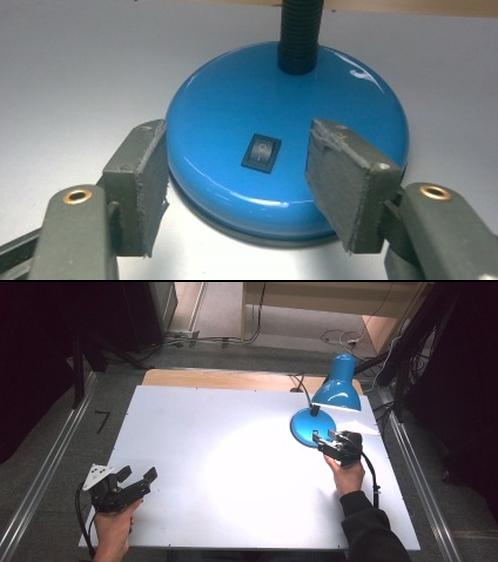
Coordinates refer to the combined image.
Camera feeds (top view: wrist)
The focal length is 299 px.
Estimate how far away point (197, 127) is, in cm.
17.1
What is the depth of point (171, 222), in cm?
16.4
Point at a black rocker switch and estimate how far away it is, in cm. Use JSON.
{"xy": [261, 151], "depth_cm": 15.3}
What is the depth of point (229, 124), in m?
0.169
